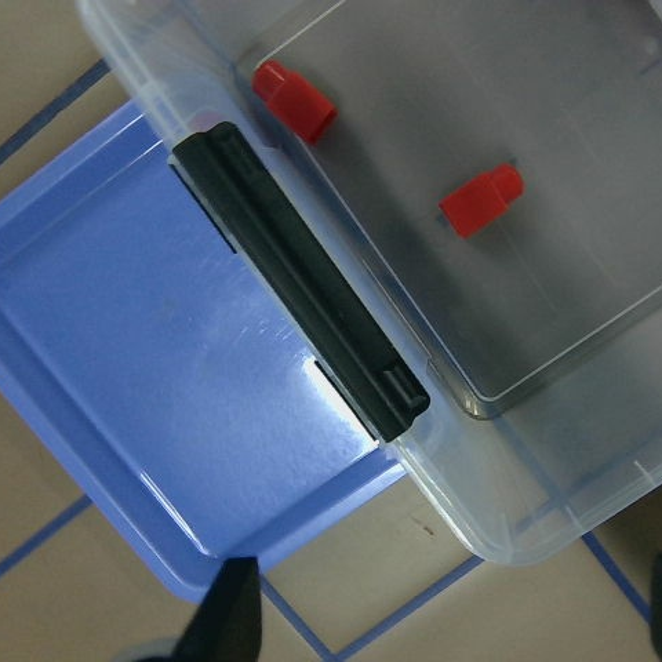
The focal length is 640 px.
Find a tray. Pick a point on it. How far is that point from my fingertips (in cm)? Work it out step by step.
Where the fingertips would meet: pixel (458, 562), depth: about 16.0 cm
Tray: pixel (145, 371), depth: about 49.9 cm
Ahead = object depth - fingertip depth = 49.9 - 16.0 = 33.9 cm
Right of the fingertips: about -22.0 cm
Down from the fingertips: about -2.6 cm
Straight-line distance = sqrt(ahead^2 + right^2 + down^2) = sqrt(33.9^2 + (-22.0)^2 + (-2.6)^2) = 40.5 cm
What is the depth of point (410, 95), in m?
0.47
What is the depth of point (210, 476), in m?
0.52
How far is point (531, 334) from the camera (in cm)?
49.6
